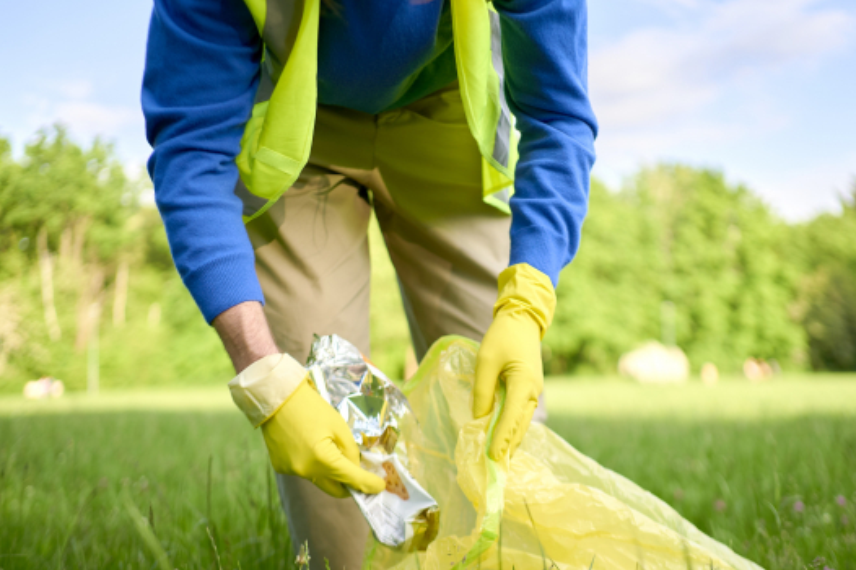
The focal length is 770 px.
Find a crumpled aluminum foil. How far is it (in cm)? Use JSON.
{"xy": [373, 438], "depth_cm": 79.1}
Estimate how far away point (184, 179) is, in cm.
80.6
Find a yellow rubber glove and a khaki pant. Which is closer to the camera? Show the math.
Yellow rubber glove: pixel (513, 355), depth ≈ 81.4 cm
Khaki pant: pixel (336, 267), depth ≈ 99.7 cm
Comparison: 81.4 < 99.7
Closer to the camera: yellow rubber glove
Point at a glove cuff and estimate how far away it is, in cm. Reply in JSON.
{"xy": [266, 386], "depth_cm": 75.2}
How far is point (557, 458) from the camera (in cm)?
86.0
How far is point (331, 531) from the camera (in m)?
0.920
